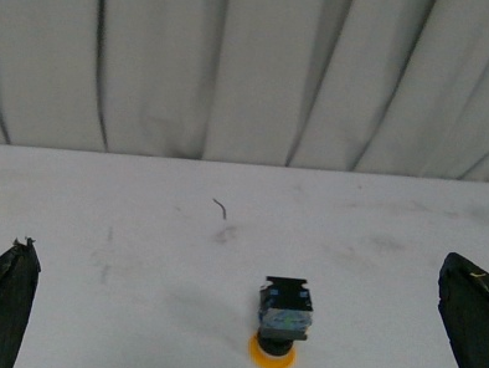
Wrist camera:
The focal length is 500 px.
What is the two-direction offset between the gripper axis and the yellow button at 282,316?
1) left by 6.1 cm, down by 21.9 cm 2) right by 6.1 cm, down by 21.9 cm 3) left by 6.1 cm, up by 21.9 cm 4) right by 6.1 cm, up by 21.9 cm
2) right by 6.1 cm, down by 21.9 cm
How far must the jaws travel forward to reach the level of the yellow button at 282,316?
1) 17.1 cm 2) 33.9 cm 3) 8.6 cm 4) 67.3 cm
1) 17.1 cm
